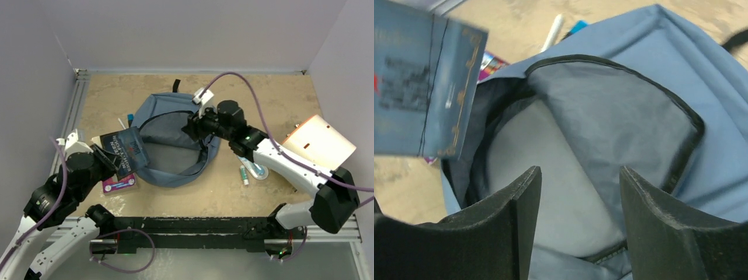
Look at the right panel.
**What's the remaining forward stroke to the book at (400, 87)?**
100 millimetres

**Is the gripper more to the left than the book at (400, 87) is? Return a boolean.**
False

